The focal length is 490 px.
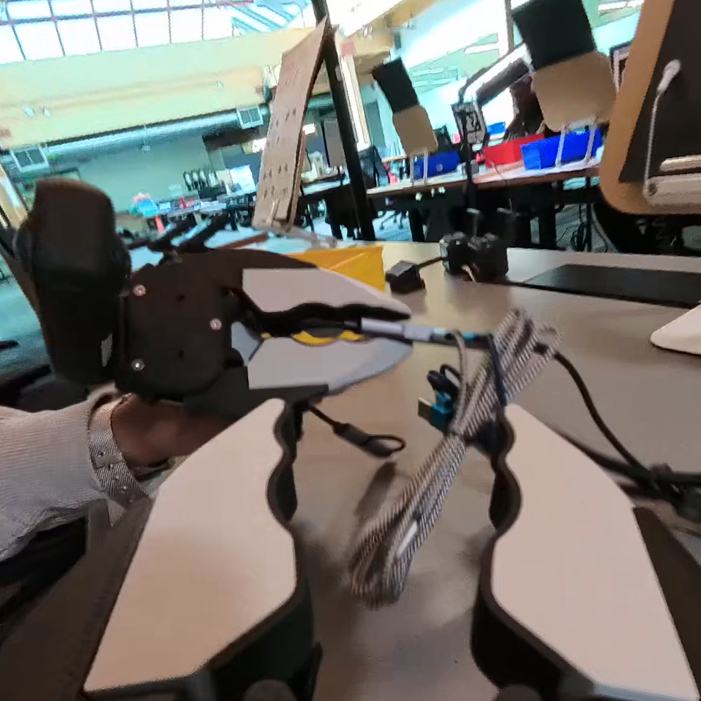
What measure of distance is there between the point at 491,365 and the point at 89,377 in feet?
0.638

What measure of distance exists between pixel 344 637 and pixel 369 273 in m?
0.496

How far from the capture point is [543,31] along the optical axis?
6.258ft

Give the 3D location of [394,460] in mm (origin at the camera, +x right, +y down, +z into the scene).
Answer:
(37, 89, 378)

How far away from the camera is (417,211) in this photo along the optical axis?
3.638 meters

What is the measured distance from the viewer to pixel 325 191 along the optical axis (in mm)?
4561

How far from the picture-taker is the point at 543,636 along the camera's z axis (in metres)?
0.060

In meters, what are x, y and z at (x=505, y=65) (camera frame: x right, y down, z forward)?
(0.658, -1.145, 2.183)

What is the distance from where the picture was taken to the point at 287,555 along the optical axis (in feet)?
0.253

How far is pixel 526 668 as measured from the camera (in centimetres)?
6.1

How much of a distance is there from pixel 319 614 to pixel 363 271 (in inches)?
18.50

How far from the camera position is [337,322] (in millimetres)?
281

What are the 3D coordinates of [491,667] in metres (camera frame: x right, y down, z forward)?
(0.022, 0.050, 0.068)

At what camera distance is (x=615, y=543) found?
76mm

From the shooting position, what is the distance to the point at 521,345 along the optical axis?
0.753 ft

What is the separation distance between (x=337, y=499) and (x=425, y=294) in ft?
1.692
